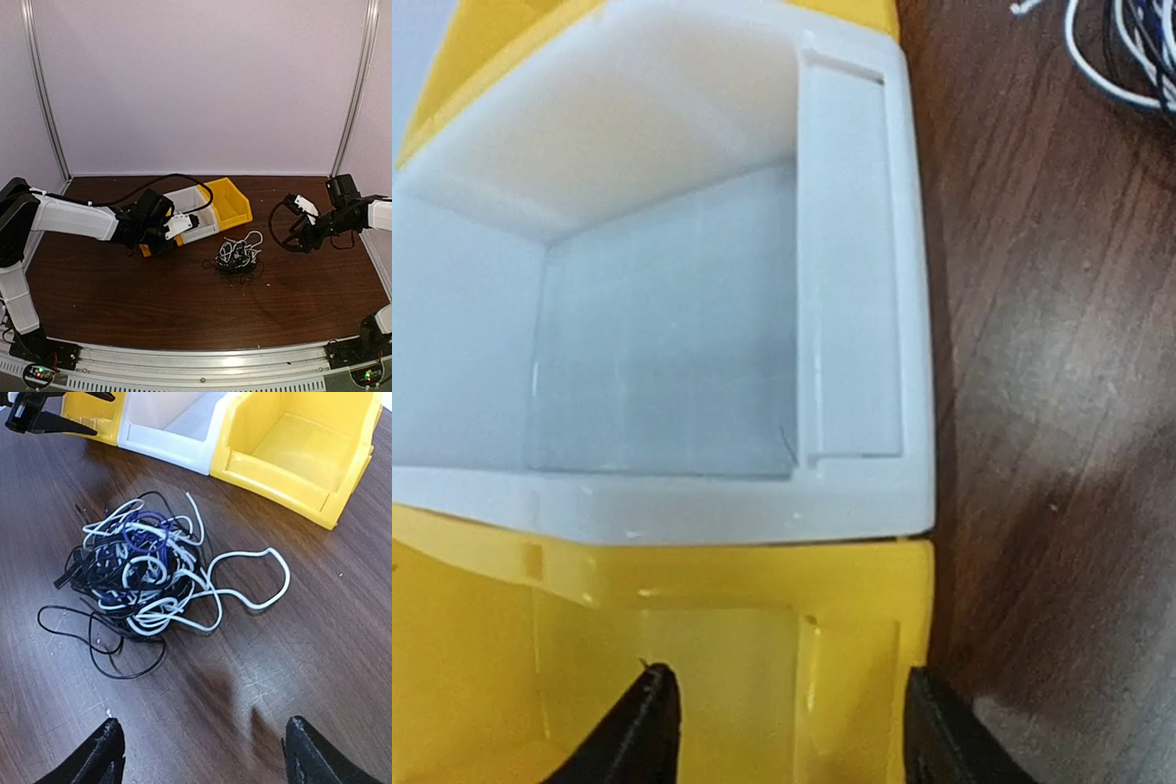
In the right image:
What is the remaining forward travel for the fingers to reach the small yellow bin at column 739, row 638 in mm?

50 mm

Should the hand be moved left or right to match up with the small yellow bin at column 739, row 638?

left

